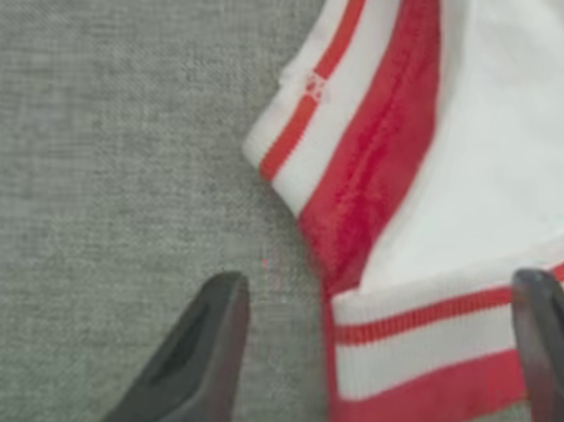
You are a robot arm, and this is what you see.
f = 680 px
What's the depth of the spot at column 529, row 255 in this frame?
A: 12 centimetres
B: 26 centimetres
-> A
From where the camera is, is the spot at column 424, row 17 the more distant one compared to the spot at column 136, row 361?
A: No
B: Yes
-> B
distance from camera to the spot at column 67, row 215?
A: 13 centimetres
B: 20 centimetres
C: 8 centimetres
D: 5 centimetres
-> A
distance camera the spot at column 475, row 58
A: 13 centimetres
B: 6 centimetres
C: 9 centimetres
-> A
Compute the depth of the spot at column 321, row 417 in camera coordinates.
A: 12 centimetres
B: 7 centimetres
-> A
